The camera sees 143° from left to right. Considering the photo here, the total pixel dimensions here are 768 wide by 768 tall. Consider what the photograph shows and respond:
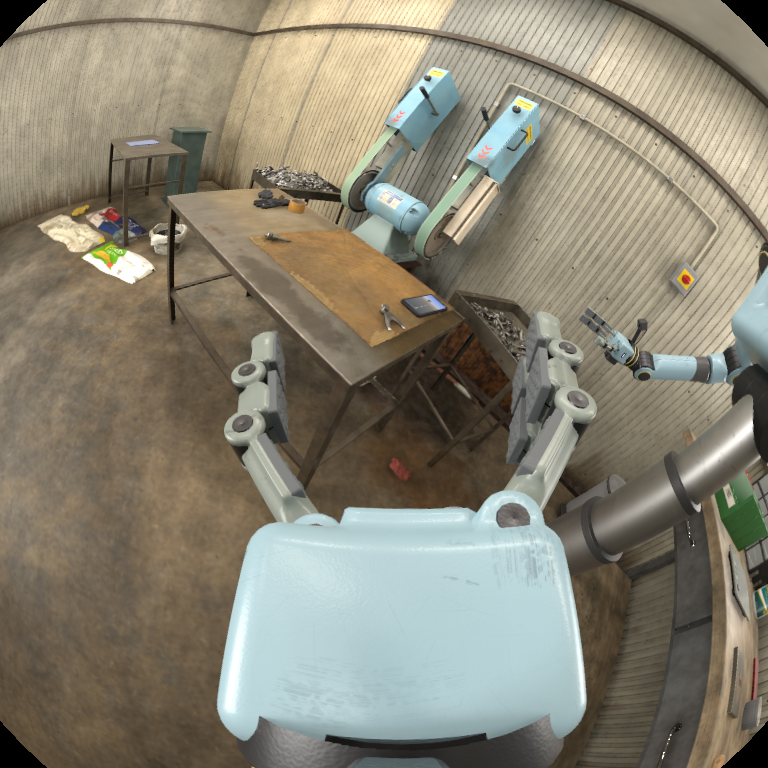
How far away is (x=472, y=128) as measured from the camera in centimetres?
120.3

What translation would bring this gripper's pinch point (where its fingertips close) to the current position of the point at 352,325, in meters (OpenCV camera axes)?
(-0.081, -0.116, 0.550)

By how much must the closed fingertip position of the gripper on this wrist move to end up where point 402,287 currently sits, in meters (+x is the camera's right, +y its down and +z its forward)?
(0.049, -0.282, 0.782)

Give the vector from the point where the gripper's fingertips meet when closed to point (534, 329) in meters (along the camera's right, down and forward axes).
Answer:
(0.055, -0.005, -0.026)

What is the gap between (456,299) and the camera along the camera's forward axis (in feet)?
3.656

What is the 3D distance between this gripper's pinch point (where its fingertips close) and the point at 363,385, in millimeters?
1383

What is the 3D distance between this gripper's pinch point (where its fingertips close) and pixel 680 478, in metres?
0.500

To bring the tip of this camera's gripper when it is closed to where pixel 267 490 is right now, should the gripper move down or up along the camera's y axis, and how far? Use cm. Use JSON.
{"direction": "down", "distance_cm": 4.9}

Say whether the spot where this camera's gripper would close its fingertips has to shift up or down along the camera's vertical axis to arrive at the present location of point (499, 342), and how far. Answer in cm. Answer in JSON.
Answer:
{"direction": "up", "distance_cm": 12.1}

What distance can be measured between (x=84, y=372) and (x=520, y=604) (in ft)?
5.177

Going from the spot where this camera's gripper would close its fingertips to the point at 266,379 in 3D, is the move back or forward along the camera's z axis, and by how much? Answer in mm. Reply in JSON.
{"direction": "back", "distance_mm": 25}

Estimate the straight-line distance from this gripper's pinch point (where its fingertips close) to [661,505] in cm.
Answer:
50.0

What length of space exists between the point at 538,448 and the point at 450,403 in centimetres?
166.4

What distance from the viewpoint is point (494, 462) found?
1.528 metres

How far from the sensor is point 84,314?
3.399ft

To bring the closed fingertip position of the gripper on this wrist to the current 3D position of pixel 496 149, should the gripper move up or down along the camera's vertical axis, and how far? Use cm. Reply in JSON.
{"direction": "up", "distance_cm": 93.1}

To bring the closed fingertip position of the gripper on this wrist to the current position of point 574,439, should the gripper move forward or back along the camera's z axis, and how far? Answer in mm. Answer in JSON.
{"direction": "back", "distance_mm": 66}

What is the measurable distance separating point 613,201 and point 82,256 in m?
3.134

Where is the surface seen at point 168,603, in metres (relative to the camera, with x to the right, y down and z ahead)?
(-0.645, 0.657, 0.593)

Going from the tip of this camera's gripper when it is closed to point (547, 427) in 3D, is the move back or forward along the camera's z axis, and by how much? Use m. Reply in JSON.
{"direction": "back", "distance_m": 0.069}
